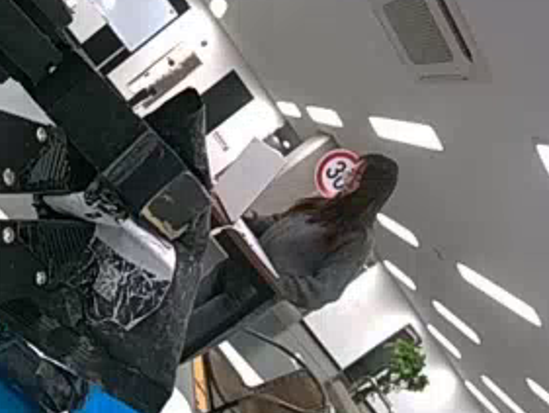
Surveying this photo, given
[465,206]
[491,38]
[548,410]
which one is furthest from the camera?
[548,410]

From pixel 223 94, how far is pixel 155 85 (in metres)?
1.15

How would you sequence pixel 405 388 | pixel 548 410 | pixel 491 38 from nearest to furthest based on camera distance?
pixel 491 38 < pixel 548 410 < pixel 405 388

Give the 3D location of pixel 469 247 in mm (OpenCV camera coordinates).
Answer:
(2040, 433, 4736)

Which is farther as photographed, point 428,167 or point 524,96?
point 428,167

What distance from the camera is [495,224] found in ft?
13.23

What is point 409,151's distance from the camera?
453.3 centimetres

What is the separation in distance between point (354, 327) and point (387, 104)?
176.57 inches

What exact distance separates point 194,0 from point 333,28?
327.9 centimetres

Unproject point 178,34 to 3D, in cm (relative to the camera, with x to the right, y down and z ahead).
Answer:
(-150.5, -269.9, 648.2)

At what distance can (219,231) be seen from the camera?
1204mm

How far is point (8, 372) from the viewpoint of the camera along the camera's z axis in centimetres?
37.2

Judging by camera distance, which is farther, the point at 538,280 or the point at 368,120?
the point at 368,120

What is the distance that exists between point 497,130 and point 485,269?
206.8 cm

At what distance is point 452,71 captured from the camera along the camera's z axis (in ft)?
10.41

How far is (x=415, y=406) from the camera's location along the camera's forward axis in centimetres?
728.4

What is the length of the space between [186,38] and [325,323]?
5.28 meters

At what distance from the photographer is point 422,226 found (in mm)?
5423

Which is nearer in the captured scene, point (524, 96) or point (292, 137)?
point (524, 96)

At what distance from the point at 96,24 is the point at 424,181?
4719mm

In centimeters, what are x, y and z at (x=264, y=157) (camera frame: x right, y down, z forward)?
(-3.4, -15.3, 133.6)

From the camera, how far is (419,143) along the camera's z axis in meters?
4.27

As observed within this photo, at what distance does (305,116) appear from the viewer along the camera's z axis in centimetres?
660.0
